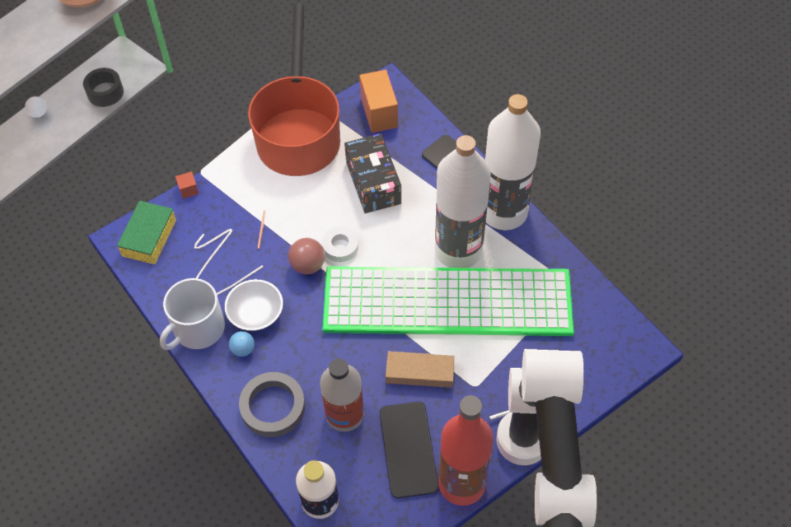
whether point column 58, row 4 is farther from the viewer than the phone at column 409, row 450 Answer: yes
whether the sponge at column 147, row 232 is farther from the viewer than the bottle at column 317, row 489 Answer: yes
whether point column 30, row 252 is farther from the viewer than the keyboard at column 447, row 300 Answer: yes
